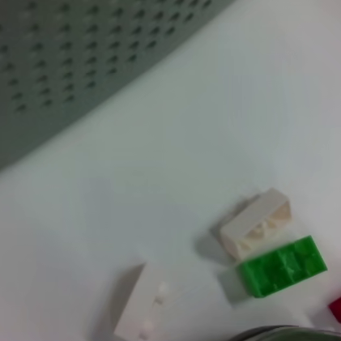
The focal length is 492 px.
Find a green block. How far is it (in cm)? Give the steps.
Position in the image: (283, 266)
Edges: (242, 283), (319, 253)
Size in the image = √((319 - 242)² + (283 - 253)²) = 83 px
True size ≈ 3.5 cm
Distance = focal length × true size / size in the image = 492 × 3.5 / 83 = 20.7 cm
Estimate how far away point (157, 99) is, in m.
0.242
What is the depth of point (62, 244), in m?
0.221
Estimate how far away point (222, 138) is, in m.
0.238
